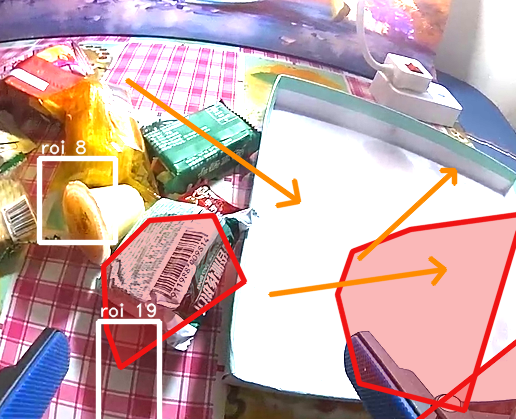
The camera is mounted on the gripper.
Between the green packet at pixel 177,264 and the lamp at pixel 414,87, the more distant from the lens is the lamp.
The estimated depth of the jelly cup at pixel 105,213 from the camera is 0.158 m.
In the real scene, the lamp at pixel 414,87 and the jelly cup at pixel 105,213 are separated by 0.321 m, point to point.
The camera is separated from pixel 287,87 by 0.265 m.
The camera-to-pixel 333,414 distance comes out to 0.153 m.
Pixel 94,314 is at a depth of 0.156 m.
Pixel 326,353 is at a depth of 0.171 m.
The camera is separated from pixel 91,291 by 0.162 m.
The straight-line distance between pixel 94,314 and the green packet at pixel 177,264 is 0.064 m.
